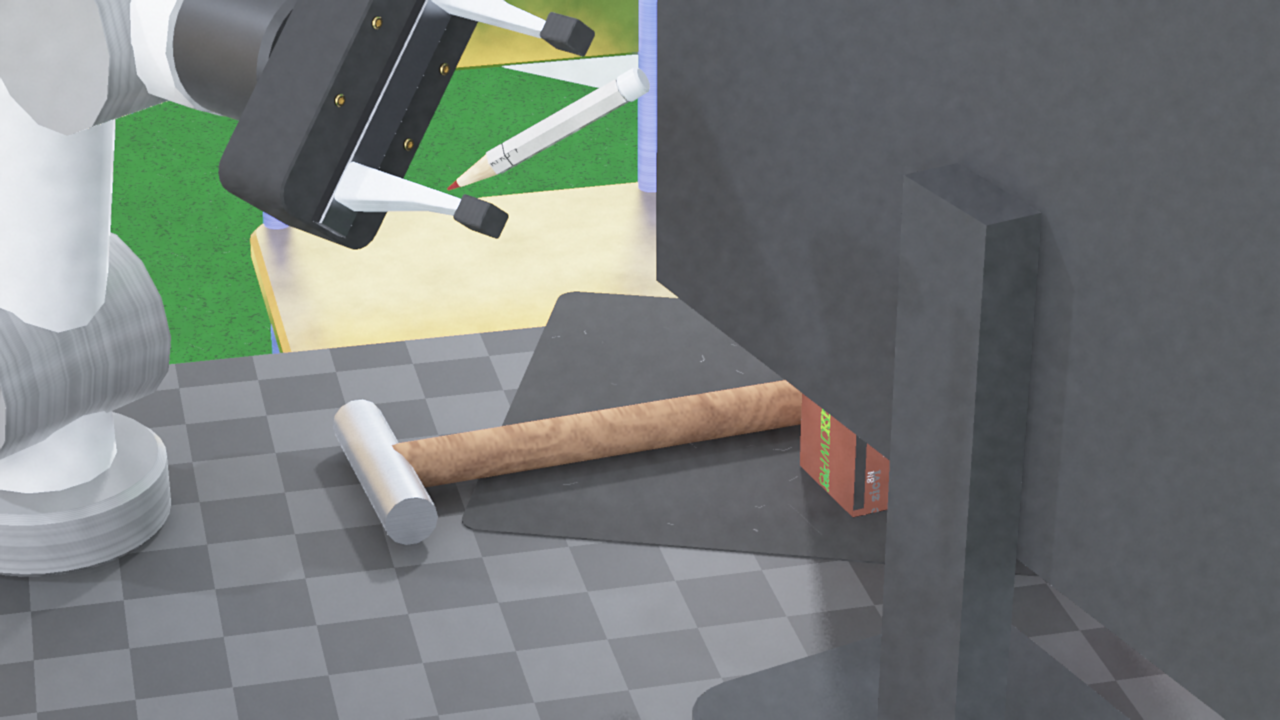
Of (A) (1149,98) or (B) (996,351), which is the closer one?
(A) (1149,98)

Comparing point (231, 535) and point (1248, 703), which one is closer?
point (1248, 703)

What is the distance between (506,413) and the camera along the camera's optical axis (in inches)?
56.81

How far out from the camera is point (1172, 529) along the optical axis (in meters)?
0.958

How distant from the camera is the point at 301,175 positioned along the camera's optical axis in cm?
103.2

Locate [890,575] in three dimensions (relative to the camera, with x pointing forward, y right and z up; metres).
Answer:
(1.094, 0.103, -0.089)

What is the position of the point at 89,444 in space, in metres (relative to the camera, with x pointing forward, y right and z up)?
(1.297, -0.270, -0.041)

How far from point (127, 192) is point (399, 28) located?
2.881 m

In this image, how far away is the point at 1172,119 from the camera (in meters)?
0.907

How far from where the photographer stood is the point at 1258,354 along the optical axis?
2.931ft

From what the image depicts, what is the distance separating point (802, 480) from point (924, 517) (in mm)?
316

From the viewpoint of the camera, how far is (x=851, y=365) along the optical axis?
1.139m

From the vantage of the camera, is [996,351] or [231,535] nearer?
[996,351]

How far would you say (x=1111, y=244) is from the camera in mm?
954

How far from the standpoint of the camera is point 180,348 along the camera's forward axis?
3396mm

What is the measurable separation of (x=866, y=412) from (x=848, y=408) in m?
0.015

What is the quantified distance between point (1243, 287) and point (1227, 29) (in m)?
0.088
